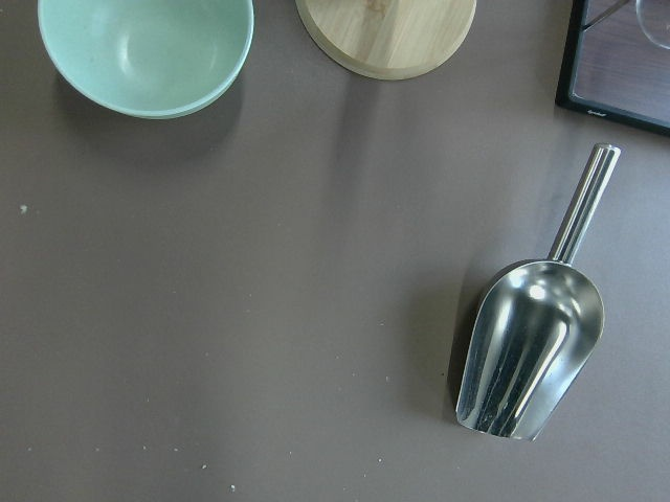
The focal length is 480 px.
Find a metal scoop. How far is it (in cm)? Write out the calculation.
Position in the image: (538, 324)
Endpoints: (511, 267), (601, 326)
Apparent span = sqrt((601 - 511)^2 + (326 - 267)^2) = 108 px
Physical span: about 8.3 cm
Distance from the camera = focal length * physical span / apparent span = 480 * 8.3 / 108 = 36.9 cm
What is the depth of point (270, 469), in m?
0.368
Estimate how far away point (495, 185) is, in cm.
40.2
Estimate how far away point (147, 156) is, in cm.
36.4
